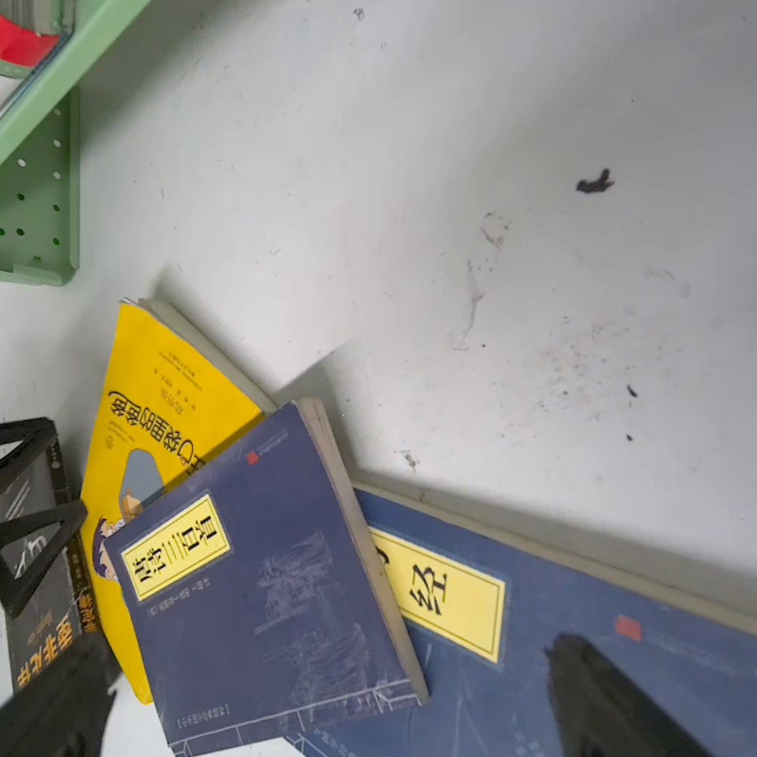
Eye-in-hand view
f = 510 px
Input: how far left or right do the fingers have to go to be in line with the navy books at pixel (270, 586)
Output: From here, 25 mm left.
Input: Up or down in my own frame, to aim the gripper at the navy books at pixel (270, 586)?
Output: It's down in the gripper's frame.
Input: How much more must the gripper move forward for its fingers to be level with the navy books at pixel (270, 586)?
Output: About 123 mm, forward only.
